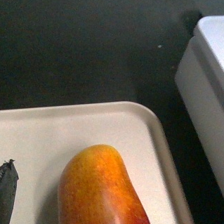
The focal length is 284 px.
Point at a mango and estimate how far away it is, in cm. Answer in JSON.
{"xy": [104, 213], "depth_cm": 17.2}
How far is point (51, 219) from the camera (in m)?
0.217
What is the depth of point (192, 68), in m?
0.240
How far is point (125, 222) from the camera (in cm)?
17.1
